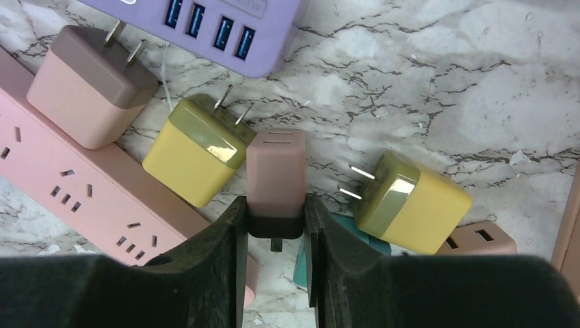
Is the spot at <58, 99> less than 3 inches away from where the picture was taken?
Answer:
Nope.
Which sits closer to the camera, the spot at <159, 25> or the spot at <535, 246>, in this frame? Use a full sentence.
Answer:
Of the spot at <535, 246> and the spot at <159, 25>, the one nearer the lens is the spot at <159, 25>.
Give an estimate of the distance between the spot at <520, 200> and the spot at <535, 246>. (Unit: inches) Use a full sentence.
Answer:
The distance from the spot at <520, 200> to the spot at <535, 246> is 1.3 inches.
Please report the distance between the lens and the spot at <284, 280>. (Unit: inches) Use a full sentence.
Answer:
From the lens, the spot at <284, 280> is about 7.8 inches away.
